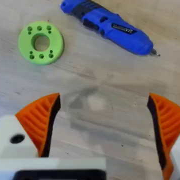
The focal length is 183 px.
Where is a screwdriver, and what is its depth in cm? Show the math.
Pixel: (124, 35)
Endpoints: (106, 38), (118, 15)
Size in pixels = √((118 − 106)² + (38 − 15)²) = 26 px
Actual size ≈ 5.4 cm
Depth = focal length × actual size / size in pixels = 183 × 5.4 / 26 = 38.0 cm
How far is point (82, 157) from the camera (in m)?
0.418
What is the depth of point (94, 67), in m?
0.420
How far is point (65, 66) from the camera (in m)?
0.414
